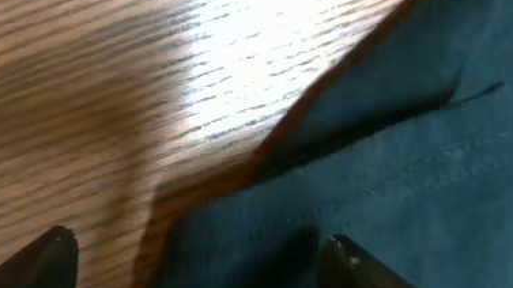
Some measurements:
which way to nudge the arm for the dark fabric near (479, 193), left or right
right
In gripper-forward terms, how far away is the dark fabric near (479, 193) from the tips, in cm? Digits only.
3.9
